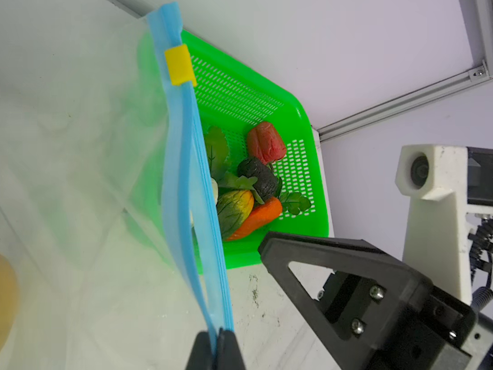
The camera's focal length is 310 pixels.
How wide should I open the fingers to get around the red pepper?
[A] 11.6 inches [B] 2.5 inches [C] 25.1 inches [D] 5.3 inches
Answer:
[B] 2.5 inches
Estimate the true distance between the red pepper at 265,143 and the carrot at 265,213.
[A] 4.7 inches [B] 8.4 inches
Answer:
[A] 4.7 inches
